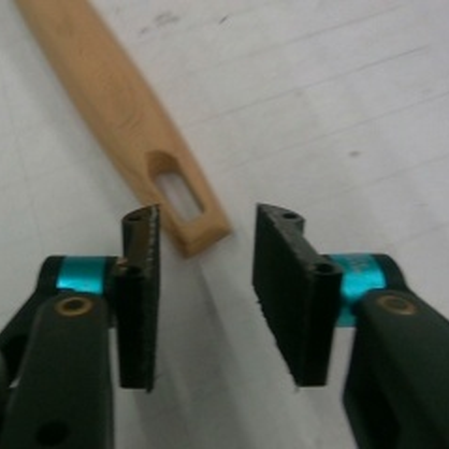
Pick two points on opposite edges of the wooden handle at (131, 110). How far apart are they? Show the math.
Physical size: about 2.1 cm
Edge pixels: (96, 134), (154, 96)
Apparent size = sqrt((154 - 96)^2 + (134 - 96)^2) = 69 px
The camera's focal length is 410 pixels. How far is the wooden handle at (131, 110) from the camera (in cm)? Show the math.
Depth = focal length * physical size / apparent size = 410 * 2.1 / 69 = 12.5 cm
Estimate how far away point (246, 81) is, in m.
0.14
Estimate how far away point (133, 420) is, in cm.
10.3
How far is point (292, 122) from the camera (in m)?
0.13
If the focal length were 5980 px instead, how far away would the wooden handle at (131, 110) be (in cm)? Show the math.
Depth = focal length * physical size / apparent size = 5980 * 2.1 / 69 = 182.0 cm
